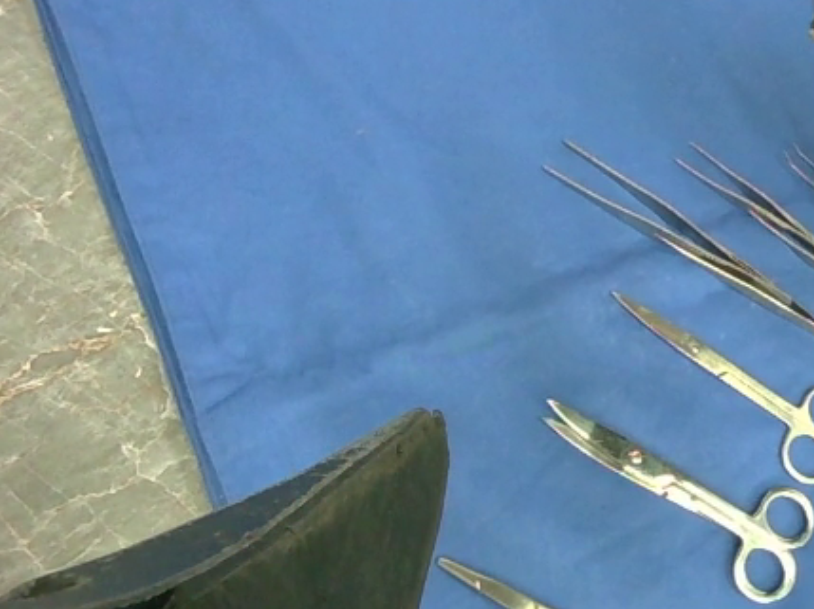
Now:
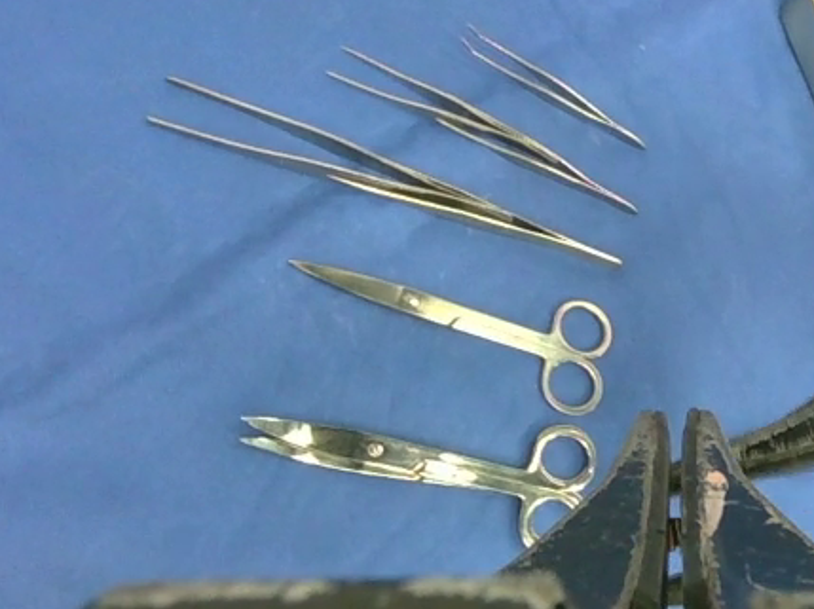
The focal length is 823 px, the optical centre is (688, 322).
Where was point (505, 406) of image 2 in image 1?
[746, 458]
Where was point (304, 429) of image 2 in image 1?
[589, 424]
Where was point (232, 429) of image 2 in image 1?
[537, 408]
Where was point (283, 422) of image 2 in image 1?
[576, 413]
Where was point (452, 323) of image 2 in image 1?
[721, 375]
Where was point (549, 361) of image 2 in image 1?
[793, 430]
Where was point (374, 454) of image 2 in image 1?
[634, 461]
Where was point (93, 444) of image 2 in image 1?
[445, 388]
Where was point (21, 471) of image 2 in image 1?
[397, 392]
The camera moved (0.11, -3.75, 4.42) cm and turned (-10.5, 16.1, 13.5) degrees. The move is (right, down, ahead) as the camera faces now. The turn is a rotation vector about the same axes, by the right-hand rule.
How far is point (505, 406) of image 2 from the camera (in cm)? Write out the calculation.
In image 1: (746, 458)
Lens distortion: small
Without the rotation = (746, 458) rotated by (10.5, -16.1, -13.5) degrees = (527, 317)
Parallax in y = 317 - 406 = -89 px
Pixels from centre = 317 - 322 = -5 px
Depth = (focal length * move down - pixels from centre * move ahead) / parallax = (823 * (-3.75) - (-5) * 4.42) / (-89) = (-3086.25 - (-22.1)) / (-89) = -3064.15 / (-89) = 34.4 cm
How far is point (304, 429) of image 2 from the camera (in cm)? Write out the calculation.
In image 1: (589, 424)
Lens distortion: small
Without the rotation = (589, 424) rotated by (10.5, -16.1, -13.5) degrees = (354, 325)
Parallax in y = 325 - 429 = -104 px
Pixels from centre = 325 - 322 = 3 px
Depth = (focal length * move down - pixels from centre * move ahead) / parallax = (823 * (-3.75) - 3 * 4.42) / (-104) = (-3086.25 - 13.26) / (-104) = -3099.51 / (-104) = 29.8 cm
